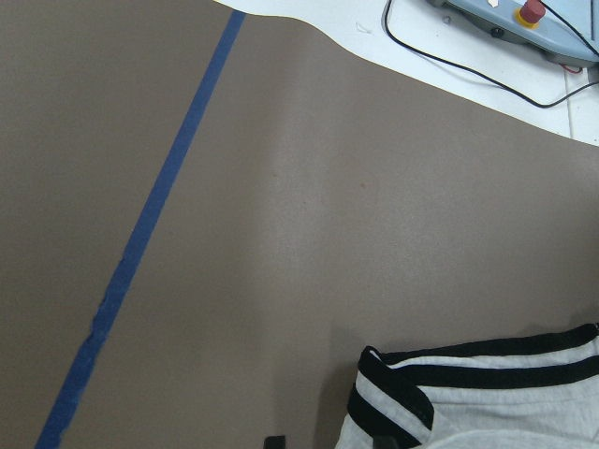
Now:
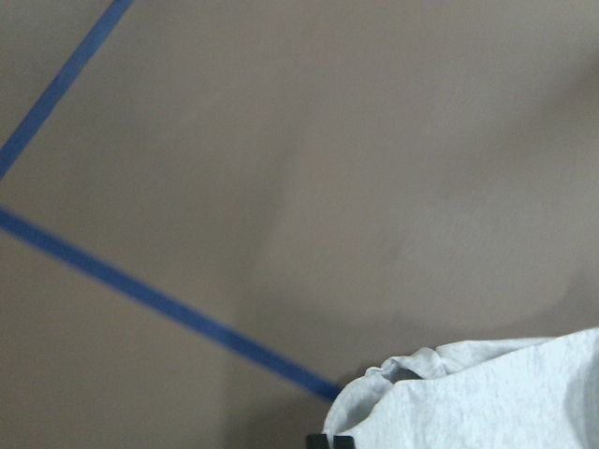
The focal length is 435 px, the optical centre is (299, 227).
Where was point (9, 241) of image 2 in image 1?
out of view
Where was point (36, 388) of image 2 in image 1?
out of view
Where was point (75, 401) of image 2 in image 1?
out of view
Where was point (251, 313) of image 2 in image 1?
out of view
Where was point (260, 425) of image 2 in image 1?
out of view
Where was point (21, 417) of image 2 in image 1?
out of view
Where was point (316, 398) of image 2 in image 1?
out of view
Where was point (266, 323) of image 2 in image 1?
out of view
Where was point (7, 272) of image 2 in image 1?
out of view
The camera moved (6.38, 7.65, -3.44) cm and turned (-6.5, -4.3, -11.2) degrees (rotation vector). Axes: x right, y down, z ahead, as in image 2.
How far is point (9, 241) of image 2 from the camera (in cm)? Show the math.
Match in image 1: out of view, so can't triangulate
Depth by eye ≈ 24.4 cm
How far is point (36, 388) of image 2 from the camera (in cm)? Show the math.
Match in image 1: out of view, so can't triangulate
Depth by eye ≈ 23.0 cm
